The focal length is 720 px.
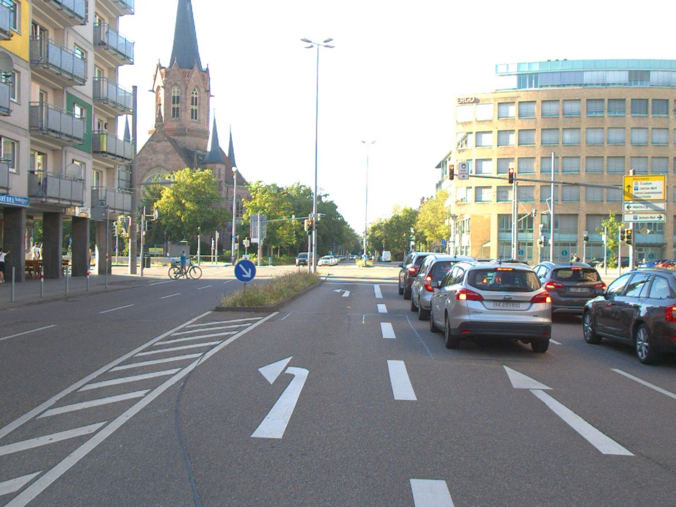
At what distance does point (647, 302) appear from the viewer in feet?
38.4

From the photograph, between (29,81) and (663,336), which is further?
(29,81)

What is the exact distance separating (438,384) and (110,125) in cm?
3727

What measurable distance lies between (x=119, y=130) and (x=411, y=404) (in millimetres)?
38397

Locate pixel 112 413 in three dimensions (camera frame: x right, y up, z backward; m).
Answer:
(-2.19, -1.49, -6.94)

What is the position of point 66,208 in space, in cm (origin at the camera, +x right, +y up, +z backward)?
(-1298, 206, -3396)

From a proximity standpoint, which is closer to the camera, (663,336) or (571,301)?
(663,336)

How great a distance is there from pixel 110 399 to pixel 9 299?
16.8m

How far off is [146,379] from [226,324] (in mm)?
6990

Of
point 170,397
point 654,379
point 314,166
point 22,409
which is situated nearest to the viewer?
point 22,409

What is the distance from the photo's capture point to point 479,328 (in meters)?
11.8

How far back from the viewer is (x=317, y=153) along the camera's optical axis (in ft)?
151

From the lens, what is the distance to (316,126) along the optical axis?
45.8 m

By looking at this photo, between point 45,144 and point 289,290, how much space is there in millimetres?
15915

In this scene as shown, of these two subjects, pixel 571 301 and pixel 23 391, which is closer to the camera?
pixel 23 391

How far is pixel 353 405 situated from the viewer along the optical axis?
7552mm

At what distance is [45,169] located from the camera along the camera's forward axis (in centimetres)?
3406

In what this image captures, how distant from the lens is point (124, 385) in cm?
838

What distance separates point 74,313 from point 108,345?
7312 millimetres

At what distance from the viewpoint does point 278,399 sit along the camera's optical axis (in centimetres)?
763

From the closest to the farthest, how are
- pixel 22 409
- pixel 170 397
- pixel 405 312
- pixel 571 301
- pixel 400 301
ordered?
1. pixel 22 409
2. pixel 170 397
3. pixel 571 301
4. pixel 405 312
5. pixel 400 301

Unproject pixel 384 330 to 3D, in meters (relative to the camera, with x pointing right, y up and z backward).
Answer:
(0.99, -1.56, -15.21)

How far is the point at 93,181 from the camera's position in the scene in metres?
38.5
